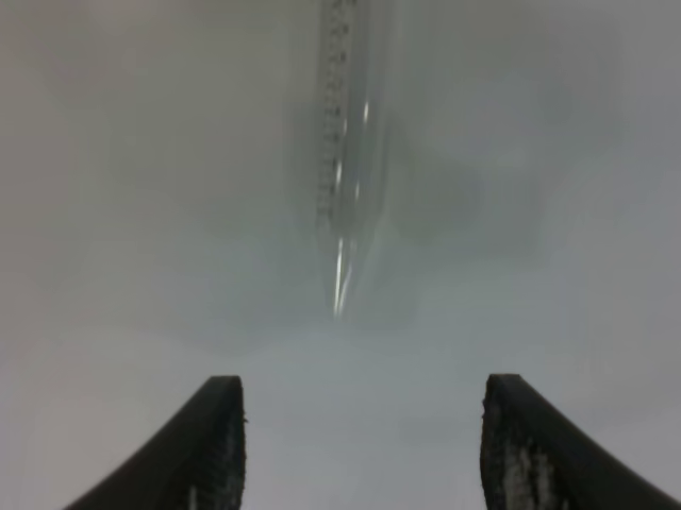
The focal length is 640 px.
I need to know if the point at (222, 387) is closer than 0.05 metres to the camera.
no
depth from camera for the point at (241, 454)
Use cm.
11.6
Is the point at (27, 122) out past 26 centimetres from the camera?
no
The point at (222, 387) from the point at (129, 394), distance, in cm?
8.3
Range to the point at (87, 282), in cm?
17.8
